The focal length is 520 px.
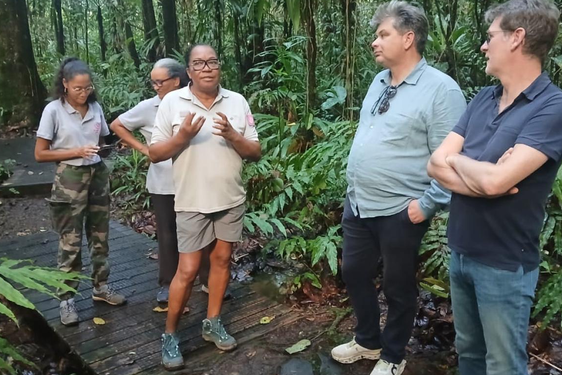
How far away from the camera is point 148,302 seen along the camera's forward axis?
4.12m

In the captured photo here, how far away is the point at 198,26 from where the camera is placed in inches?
361

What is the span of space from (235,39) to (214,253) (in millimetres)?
6490

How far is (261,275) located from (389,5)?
8.85 feet

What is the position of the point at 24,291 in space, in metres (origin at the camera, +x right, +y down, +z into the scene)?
(-2.07, 0.84, 4.25)

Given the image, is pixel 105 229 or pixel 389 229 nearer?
pixel 389 229

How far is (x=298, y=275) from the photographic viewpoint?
4.22m

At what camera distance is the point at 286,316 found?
153 inches

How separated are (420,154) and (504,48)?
2.57 feet

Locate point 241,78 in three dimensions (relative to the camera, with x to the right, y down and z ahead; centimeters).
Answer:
(-68, -189, 908)

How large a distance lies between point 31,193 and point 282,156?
12.3 ft

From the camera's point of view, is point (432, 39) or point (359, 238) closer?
point (359, 238)

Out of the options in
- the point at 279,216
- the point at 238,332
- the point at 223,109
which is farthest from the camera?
the point at 279,216

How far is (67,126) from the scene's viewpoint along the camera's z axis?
11.6 ft

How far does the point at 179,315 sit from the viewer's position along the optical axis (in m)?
3.26

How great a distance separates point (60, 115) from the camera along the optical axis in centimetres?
352

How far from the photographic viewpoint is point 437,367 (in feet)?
10.4

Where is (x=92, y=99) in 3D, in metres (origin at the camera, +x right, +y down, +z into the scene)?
(-1.34, -0.63, 3.74)

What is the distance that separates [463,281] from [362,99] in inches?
197

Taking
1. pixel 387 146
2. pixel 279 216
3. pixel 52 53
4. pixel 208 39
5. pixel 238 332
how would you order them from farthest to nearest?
pixel 52 53, pixel 208 39, pixel 279 216, pixel 238 332, pixel 387 146

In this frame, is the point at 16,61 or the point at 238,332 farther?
the point at 16,61

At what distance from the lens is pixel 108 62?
14.5 metres

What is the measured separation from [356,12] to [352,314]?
3.78 meters
